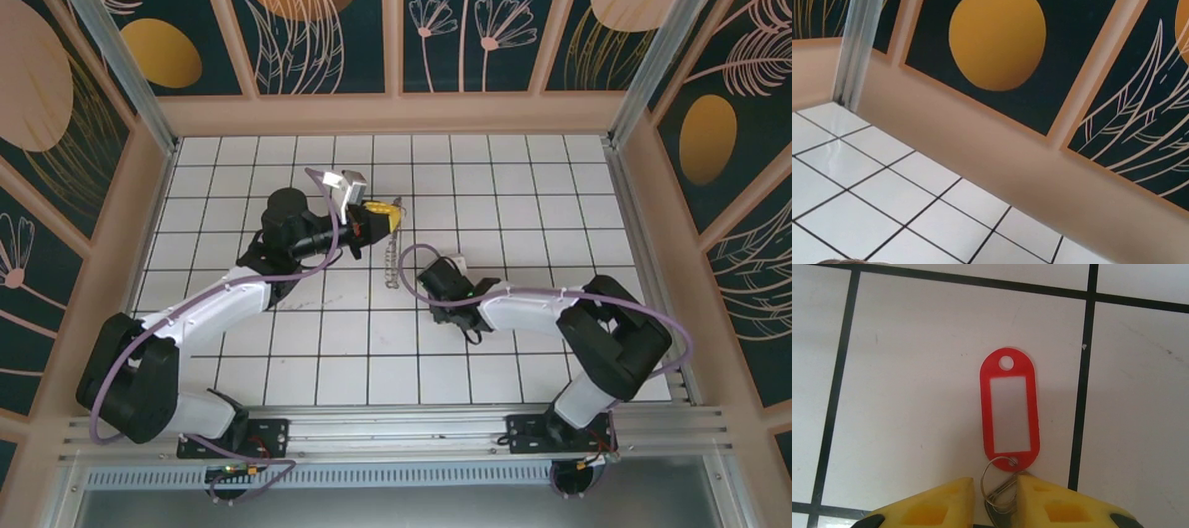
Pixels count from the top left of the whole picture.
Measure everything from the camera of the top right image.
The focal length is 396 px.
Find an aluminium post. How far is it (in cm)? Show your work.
Position in the image: (866, 15)
Opposite edges: (847, 16), (877, 24)
Size in pixels = sqrt((877 - 847)^2 + (24 - 16)^2) = 31 px
Real size: about 5.6 cm
Distance from the camera = focal length * real size / size in pixels = 396 * 5.6 / 31 = 71.5 cm
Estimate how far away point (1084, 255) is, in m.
0.64
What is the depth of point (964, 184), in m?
0.69
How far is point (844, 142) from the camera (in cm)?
65.7
